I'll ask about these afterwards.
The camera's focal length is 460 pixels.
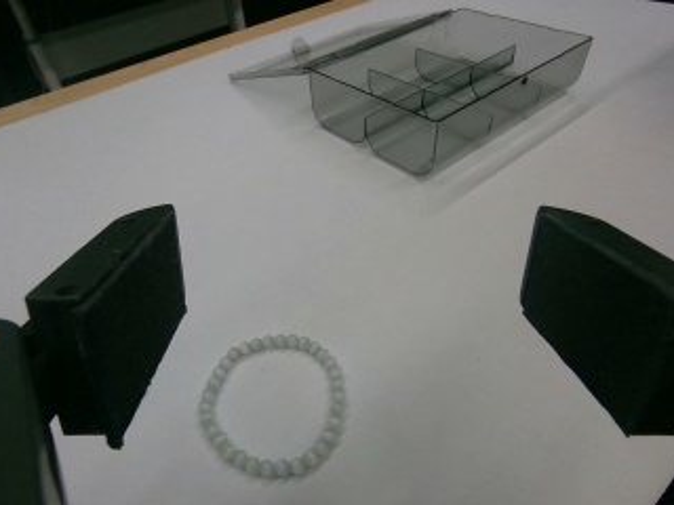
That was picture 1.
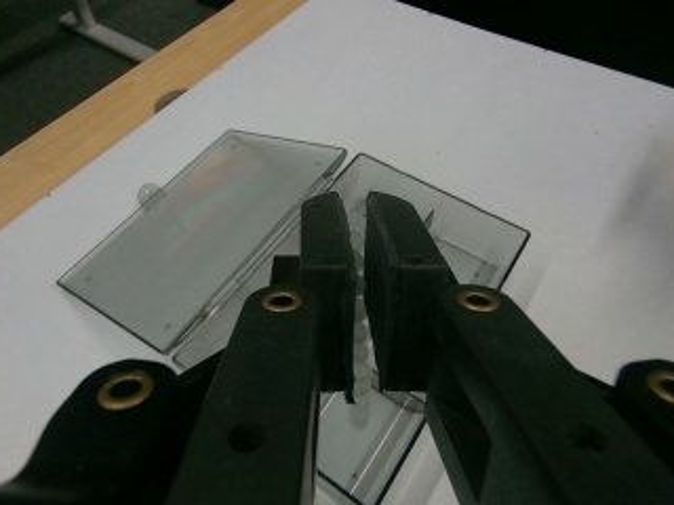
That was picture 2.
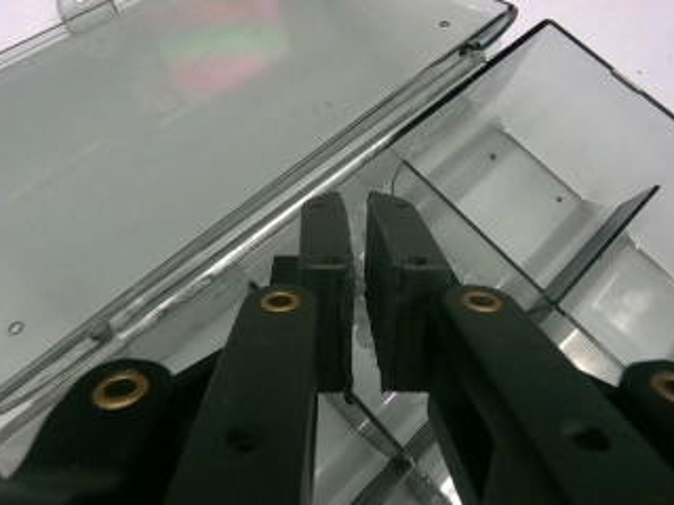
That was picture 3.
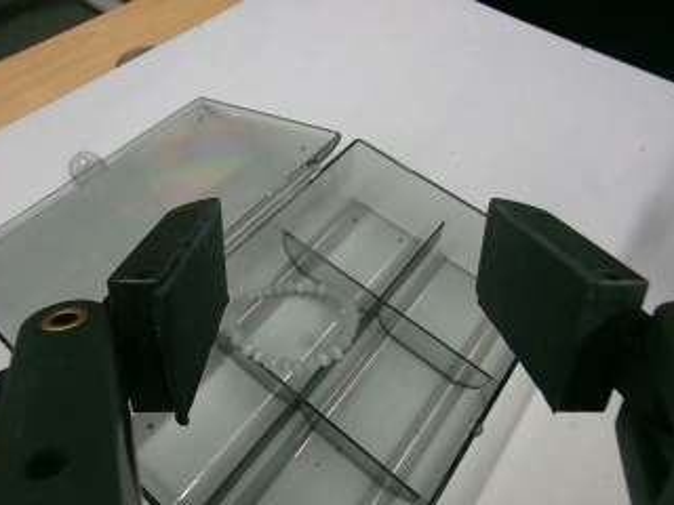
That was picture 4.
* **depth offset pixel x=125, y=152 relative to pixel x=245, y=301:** 5 centimeters
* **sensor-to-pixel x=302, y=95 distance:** 33 centimeters
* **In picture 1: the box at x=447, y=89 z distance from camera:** 36 centimeters
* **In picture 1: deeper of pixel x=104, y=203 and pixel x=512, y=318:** pixel x=104, y=203
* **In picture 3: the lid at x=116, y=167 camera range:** 15 centimeters
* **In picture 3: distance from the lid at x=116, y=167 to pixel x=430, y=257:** 12 centimeters
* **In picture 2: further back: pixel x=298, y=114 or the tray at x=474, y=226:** pixel x=298, y=114
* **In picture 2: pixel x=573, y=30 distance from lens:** 49 centimeters
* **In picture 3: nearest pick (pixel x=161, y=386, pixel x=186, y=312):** pixel x=161, y=386
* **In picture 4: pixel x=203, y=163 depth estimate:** 29 centimeters
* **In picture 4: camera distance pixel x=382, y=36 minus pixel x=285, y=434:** 18 centimeters
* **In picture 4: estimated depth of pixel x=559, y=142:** 33 centimeters
